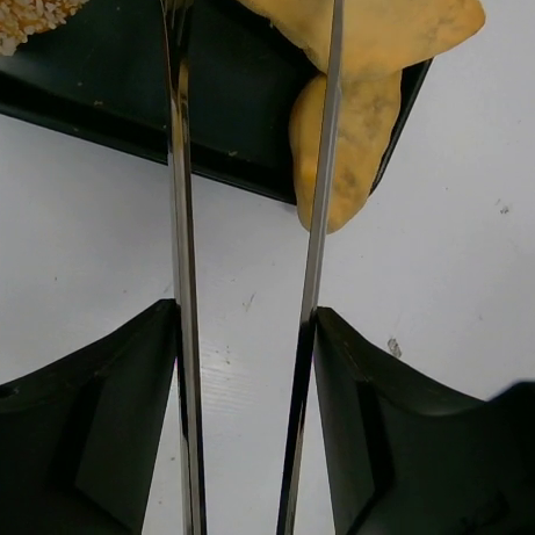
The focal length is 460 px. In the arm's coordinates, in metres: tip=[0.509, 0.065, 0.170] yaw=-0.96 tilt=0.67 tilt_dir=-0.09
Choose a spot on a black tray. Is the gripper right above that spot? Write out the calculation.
Black tray: pixel (84, 79)
Going straight down, the gripper lands at: (138, 203)
Offset right in the image ≈ -0.023 m
Offset up in the image ≈ 0.070 m
Image right, in the arm's axes = (cos(yaw), sin(yaw)) = (cos(-0.96), sin(-0.96)) = (0.574, -0.819)
Image up, in the arm's axes = (-sin(yaw), cos(yaw)) = (0.819, 0.574)
Move = offset right × image right + offset up × image up = -0.023 × (0.574, -0.819) + 0.070 × (0.819, 0.574) = (0.044, 0.059) m
New position = tip + move = (0.509, 0.065) + (0.044, 0.059) = (0.553, 0.124) m
Length of the move = √(0.044² + 0.059²) = 0.074 m
Lined up (within 0.02 m)? 0.074 ≥ 0.02, so no
